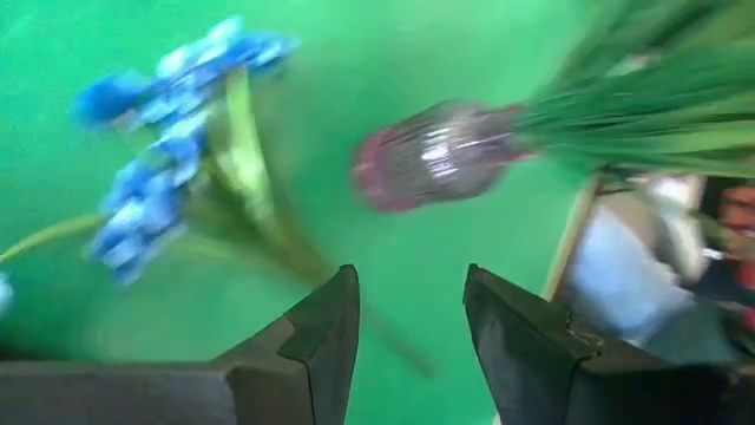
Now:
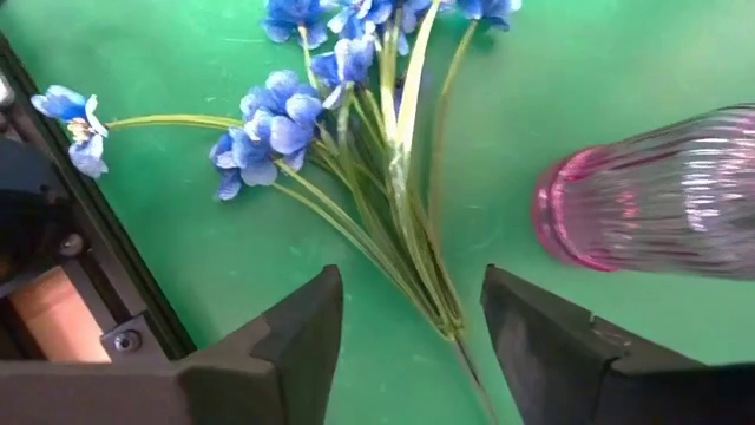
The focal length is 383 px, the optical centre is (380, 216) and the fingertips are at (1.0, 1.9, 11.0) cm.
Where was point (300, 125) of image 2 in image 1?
[167, 205]
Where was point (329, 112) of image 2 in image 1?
[187, 183]
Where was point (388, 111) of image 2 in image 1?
[239, 164]
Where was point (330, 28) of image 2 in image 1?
[146, 110]
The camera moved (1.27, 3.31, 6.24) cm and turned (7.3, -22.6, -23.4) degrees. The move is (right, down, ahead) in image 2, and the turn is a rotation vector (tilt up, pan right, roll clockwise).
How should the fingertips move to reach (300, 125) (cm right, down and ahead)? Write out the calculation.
In image 1: (167, 205)
Lens distortion: small
Corrected for the turn = (167, 205) rotated by (-7.3, 22.6, 23.4) degrees = (343, 206)
Disparity in y = 206 - 125 = 81 px
Pixels from centre = 206 - 216 = -10 px
Depth = (focal length * move down - pixels from centre * move ahead) / disparity = (383 * 3.31 - (-10) * 6.24) / 81 = (1267.73 - (-62.4)) / 81 = 1330.13 / 81 = 16.4 cm
Right of the camera = (x - centre x) * depth / focal length = (300 - 380) * 16.4 / 383 = -3.4 cm
Down from the camera = (y - centre y) * depth / focal length = (125 - 216) * 16.4 / 383 = -3.9 cm
Offset = (right, down, depth) - fingertips = (-3.4, -3.9, 16.4) - (1.0, 1.9, 11.0) = (-4.4, -5.8, 5.4) cm
Between the fingers? no
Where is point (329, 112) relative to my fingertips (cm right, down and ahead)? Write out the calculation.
In image 1: (187, 183)
Lens distortion: small
Corrected for the turn = (187, 183) rotated by (-7.3, 22.6, 23.4) degrees = (366, 195)
Disparity in y = 195 - 112 = 83 px
Pixels from centre = 195 - 216 = -21 px
Depth = (focal length * move down - pixels from centre * move ahead) / disparity = (383 * 3.31 - (-21) * 6.24) / 83 = (1267.73 - (-131.04)) / 83 = 1398.77 / 83 = 16.9 cm
Right of the camera = (x - centre x) * depth / focal length = (329 - 380) * 16.9 / 383 = -2.3 cm
Down from the camera = (y - centre y) * depth / focal length = (112 - 216) * 16.9 / 383 = -4.6 cm
Offset = (right, down, depth) - fingertips = (-2.3, -4.6, 16.9) - (1.0, 1.9, 11.0) = (-3.3, -6.5, 5.9) cm
Between the fingers? no
